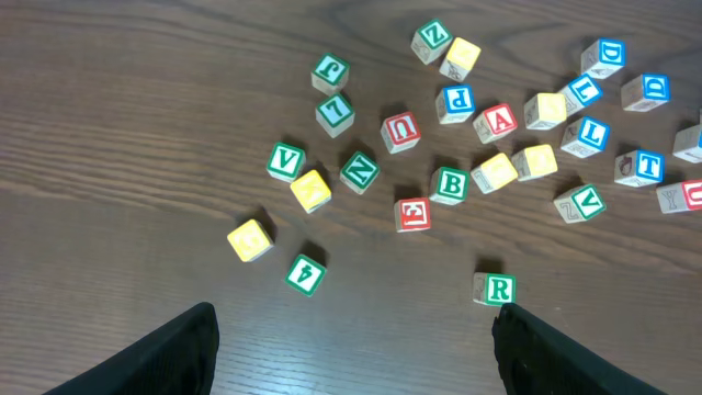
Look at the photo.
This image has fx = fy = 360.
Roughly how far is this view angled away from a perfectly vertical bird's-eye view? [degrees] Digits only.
10
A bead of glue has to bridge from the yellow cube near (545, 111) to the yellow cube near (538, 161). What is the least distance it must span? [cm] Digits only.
2.6
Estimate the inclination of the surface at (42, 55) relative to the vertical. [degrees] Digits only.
90
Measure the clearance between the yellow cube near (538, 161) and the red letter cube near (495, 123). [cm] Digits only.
2.2
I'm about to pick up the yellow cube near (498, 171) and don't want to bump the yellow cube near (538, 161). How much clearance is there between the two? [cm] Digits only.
1.4
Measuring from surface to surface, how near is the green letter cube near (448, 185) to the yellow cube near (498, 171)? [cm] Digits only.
1.5
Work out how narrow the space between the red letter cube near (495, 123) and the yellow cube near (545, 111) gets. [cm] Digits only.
2.6
